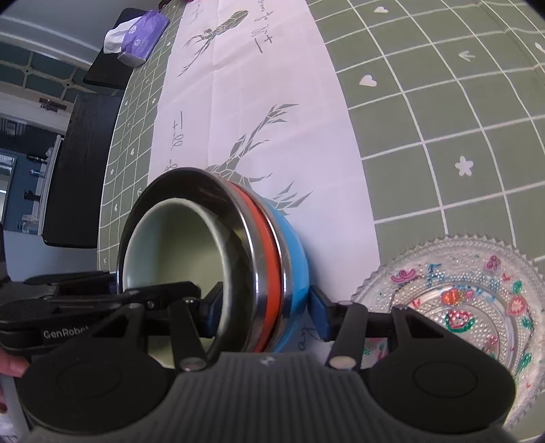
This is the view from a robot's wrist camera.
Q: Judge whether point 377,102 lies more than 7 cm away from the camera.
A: yep
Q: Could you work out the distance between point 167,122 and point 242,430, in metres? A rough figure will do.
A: 0.40 m
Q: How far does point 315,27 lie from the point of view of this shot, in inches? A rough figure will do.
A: 8 in
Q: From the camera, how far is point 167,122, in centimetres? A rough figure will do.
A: 35 cm
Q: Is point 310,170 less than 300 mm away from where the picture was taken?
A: yep
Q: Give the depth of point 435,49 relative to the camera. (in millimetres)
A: 140 mm
